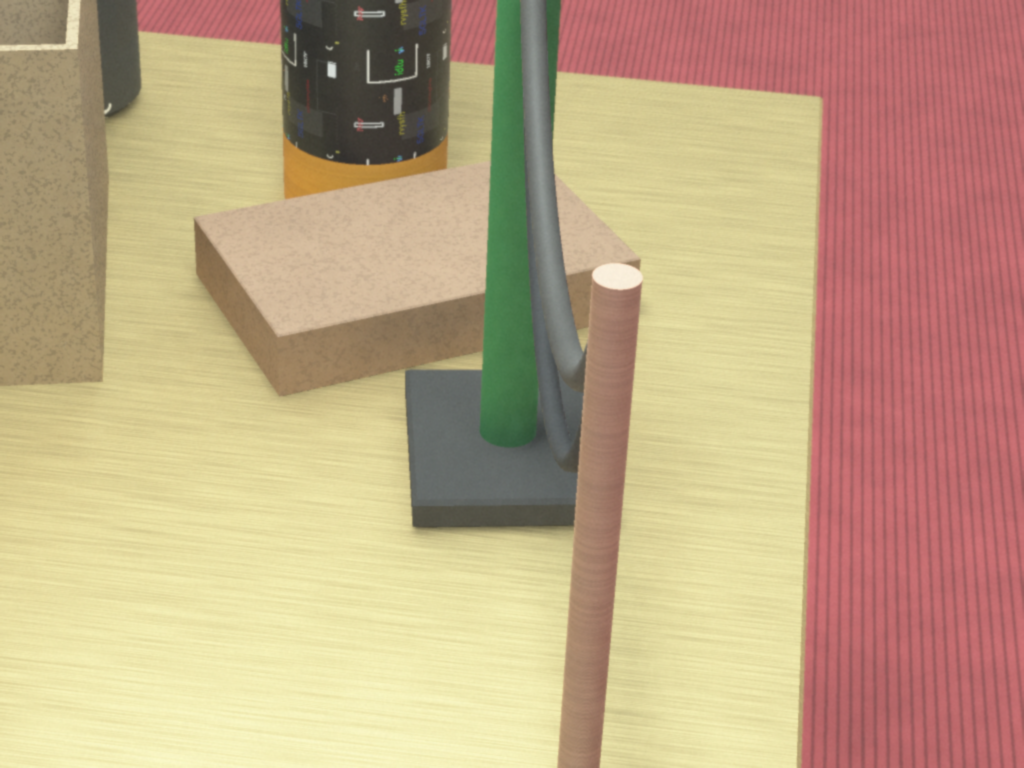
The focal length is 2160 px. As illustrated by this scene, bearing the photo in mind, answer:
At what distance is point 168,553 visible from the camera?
0.909 m

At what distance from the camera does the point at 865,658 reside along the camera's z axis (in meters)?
2.047

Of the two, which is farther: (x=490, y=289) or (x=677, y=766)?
(x=490, y=289)

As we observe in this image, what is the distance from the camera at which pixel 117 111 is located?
4.049ft

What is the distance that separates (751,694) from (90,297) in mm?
356

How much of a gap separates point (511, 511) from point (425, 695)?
0.370 ft

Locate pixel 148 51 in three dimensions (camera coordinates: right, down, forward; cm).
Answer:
(-22.0, -20.1, 130.9)

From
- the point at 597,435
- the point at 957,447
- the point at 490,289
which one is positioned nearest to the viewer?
the point at 597,435

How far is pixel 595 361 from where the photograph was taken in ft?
1.978

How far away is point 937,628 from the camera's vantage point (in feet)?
6.850

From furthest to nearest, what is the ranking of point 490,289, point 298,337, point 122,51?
point 122,51 > point 298,337 > point 490,289

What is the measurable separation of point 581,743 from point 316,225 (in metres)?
0.453

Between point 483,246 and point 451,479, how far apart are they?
0.169 m

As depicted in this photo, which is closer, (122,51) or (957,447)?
(122,51)

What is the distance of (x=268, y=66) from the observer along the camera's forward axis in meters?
1.299

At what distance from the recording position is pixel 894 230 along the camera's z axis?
8.972 ft

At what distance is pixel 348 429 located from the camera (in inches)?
38.93

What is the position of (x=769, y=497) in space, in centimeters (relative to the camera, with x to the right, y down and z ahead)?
(11.4, 5.0, 95.9)

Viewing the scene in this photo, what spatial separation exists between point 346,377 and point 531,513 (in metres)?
0.138

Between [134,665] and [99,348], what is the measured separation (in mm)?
203

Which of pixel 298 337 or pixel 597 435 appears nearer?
pixel 597 435

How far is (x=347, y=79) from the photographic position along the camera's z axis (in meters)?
1.090

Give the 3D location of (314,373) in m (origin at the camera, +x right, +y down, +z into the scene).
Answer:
(-0.092, -0.005, 1.009)
